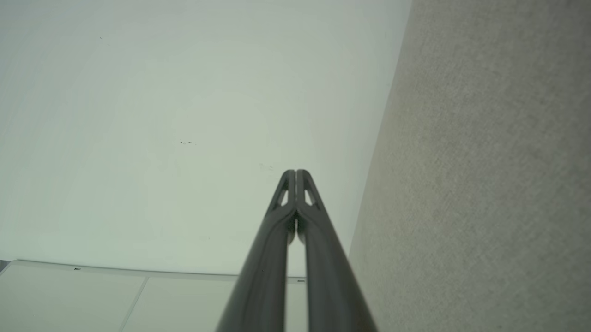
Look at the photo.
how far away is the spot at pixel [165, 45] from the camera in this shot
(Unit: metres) Around 0.513 metres
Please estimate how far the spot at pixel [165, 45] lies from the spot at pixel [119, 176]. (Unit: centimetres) Around 45.2 centimetres
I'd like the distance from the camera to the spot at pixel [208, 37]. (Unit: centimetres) Around 50.8 centimetres
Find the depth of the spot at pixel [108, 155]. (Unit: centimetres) Around 66.9 centimetres
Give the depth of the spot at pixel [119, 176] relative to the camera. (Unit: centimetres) Around 70.9 centimetres
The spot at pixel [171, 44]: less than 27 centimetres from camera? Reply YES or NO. NO
